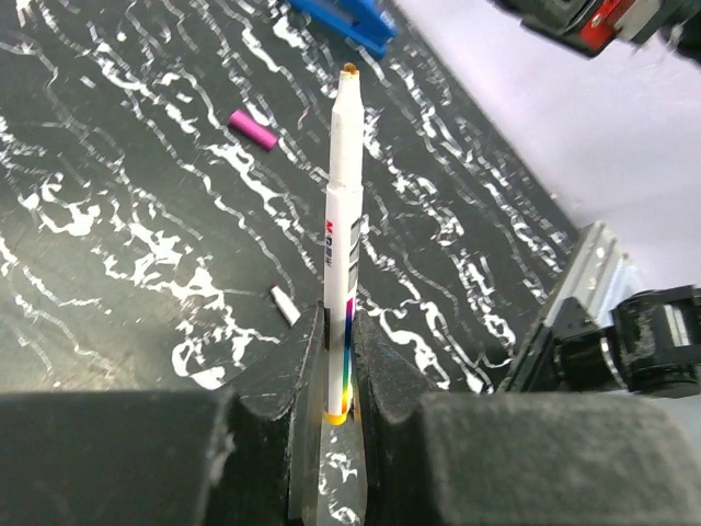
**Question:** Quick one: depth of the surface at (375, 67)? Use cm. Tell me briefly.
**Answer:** Close to 51.1 cm.

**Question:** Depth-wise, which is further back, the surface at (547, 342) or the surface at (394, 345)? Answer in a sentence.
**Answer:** The surface at (547, 342) is the more distant one.

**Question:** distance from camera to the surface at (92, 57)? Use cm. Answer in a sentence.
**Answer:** The depth is 32.3 cm.

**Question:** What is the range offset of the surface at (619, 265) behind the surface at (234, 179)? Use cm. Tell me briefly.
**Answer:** By about 28.3 cm.

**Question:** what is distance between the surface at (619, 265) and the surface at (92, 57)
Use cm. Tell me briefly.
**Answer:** Just about 69.0 cm.

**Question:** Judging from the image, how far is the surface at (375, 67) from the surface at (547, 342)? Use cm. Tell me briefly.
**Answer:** About 37.0 cm.

